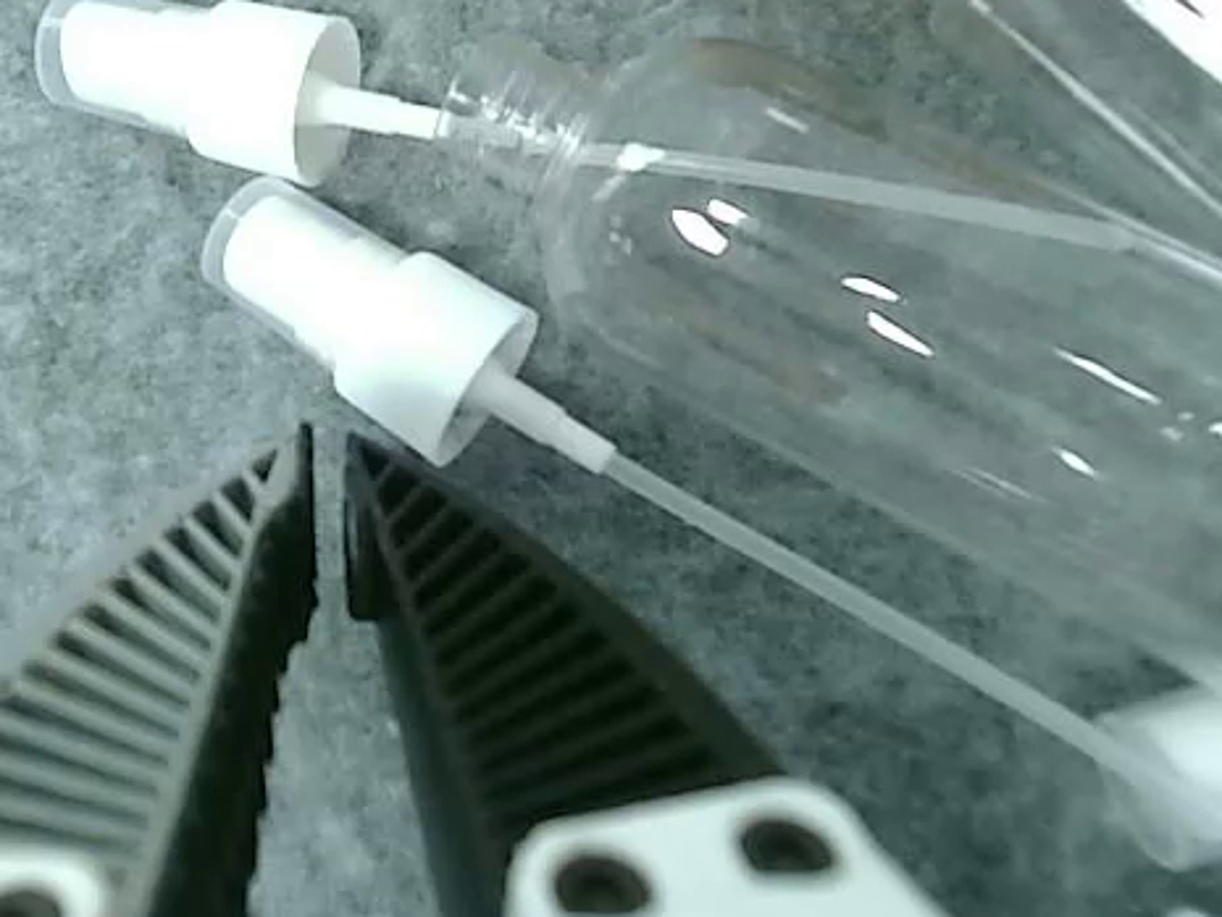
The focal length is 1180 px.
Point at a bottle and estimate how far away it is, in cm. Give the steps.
Position in the image: (1015, 369)
Opposite edges: (818, 475), (977, 176)
Size in the image = sqrt((977 - 818)^2 + (475 - 176)^2) = 339 px
Actual size ≈ 4.5 cm
Distance = focal length * actual size / size in the image = 1180 * 4.5 / 339 = 15.7 cm
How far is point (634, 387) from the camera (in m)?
0.165
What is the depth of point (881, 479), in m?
0.155
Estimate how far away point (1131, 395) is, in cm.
14.7
